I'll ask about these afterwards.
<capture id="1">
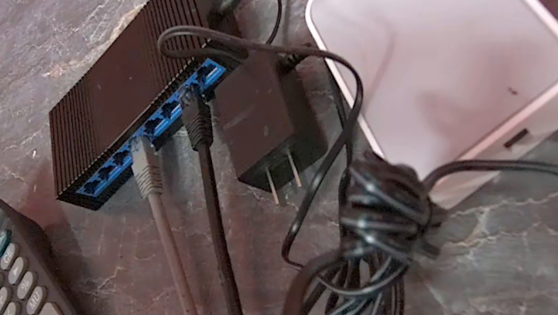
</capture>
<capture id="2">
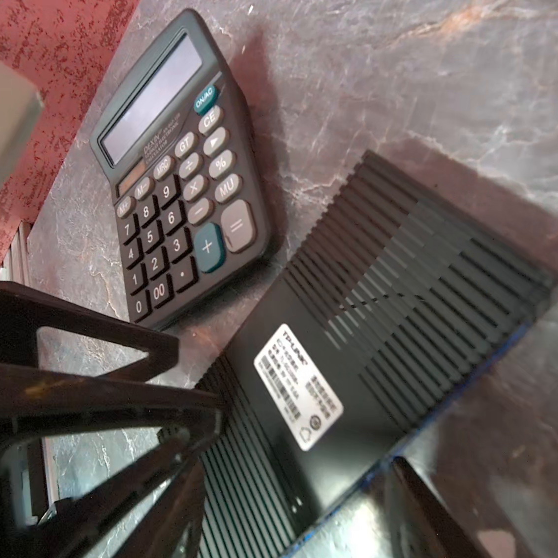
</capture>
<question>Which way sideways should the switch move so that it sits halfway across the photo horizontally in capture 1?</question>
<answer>Right.</answer>
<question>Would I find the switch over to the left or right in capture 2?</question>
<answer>Right.</answer>
